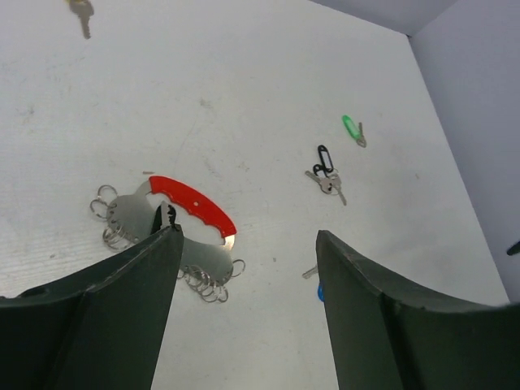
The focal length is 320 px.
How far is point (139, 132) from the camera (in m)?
0.364
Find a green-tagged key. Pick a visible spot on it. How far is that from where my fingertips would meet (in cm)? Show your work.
Where the fingertips would meet: at (247, 235), depth ≈ 14.9 cm
Green-tagged key: at (356, 132), depth ≈ 57.0 cm
Forward = object depth - fingertip depth = 57.0 - 14.9 = 42.1 cm
Right of the fingertips ≈ 18.0 cm
Down from the fingertips ≈ -13.6 cm
Distance = √(forward² + right² + down²) = √(42.1² + 18.0² + (-13.6)²) = 47.8 cm
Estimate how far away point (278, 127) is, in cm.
48.1
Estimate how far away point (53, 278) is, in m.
0.281
